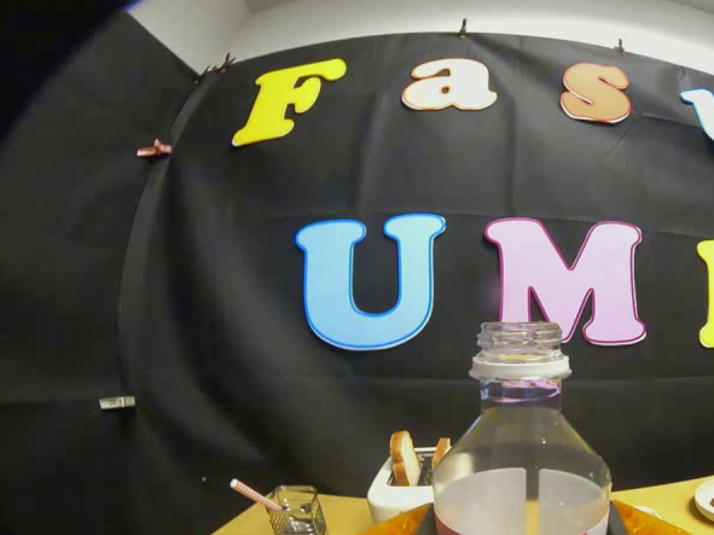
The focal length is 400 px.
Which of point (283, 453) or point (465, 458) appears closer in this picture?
point (465, 458)

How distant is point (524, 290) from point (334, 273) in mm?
373

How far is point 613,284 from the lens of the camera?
669mm

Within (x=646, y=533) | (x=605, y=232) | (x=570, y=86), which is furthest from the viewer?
(x=570, y=86)

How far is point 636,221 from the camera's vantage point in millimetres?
700

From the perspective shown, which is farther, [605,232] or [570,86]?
[570,86]

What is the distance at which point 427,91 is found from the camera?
34.77 inches

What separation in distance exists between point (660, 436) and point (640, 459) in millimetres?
74

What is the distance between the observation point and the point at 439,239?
0.76 meters

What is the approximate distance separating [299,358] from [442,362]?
0.925 ft

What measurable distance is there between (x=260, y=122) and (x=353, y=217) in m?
0.44

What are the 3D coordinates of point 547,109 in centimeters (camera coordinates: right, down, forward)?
(39.9, -46.2, 81.6)

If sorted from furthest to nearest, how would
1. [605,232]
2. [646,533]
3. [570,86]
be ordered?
[570,86], [605,232], [646,533]

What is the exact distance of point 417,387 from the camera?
2.295ft

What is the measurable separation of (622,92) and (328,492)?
131.0 cm

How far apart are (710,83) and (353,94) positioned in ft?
3.59

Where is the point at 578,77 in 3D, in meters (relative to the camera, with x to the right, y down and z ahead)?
(0.493, -0.621, 0.837)

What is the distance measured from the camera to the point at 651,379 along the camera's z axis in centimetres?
60.1

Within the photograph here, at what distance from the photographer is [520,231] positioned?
733 millimetres

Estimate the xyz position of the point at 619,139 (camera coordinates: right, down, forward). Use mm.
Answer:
(572, -394, 764)

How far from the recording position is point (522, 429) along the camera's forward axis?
0.314 feet

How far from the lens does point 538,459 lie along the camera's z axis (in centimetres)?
8.8
